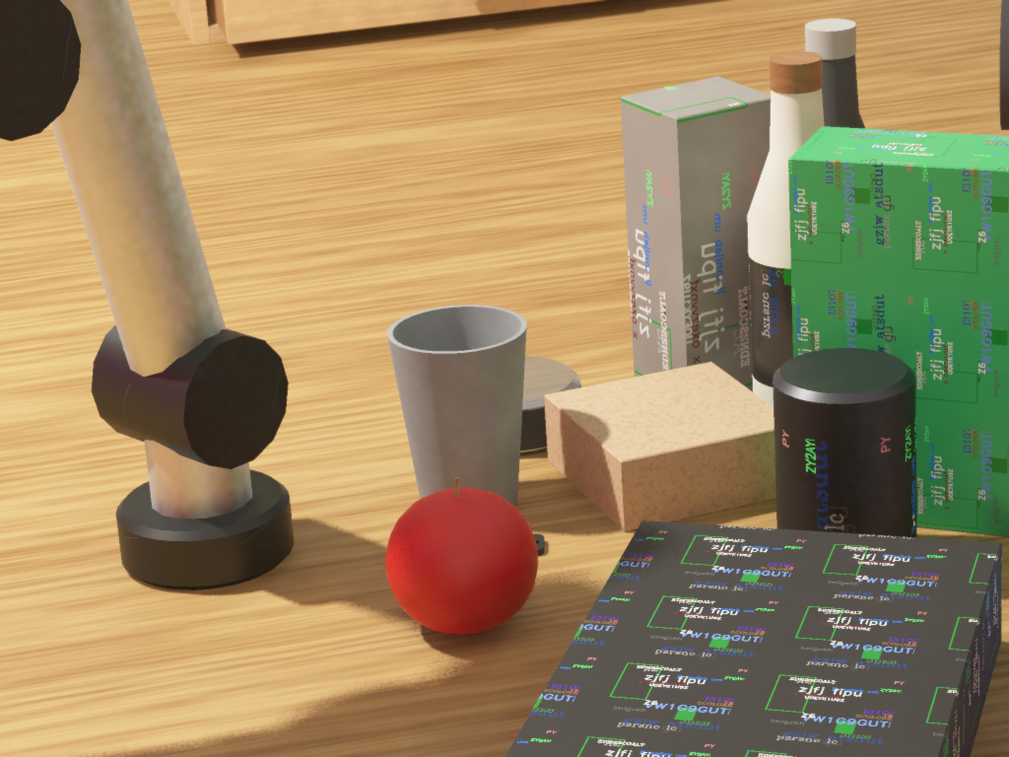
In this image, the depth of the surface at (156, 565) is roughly 4.9 feet.
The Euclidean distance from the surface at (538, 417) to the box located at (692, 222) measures 0.5 feet.
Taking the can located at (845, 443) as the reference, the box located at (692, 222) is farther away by 0.7 feet.
